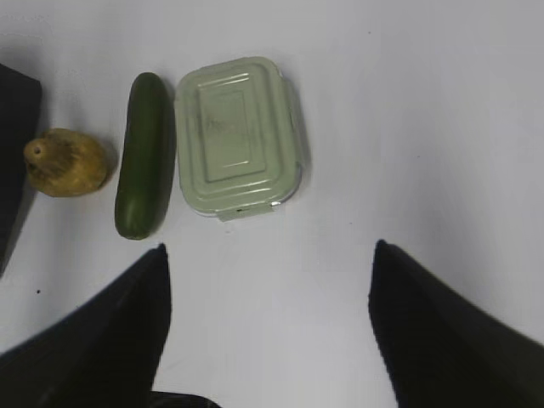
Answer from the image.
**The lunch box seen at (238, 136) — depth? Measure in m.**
about 0.352m

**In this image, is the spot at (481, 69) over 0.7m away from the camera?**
nope

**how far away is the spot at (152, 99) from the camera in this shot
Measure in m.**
about 0.408m

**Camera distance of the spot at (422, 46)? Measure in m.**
about 0.410m

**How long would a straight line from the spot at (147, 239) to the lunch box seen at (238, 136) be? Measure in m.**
about 0.140m

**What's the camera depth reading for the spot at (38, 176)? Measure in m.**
about 0.384m

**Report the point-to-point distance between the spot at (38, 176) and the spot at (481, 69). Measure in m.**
about 0.419m

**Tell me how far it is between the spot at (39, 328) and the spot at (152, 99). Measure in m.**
about 0.242m

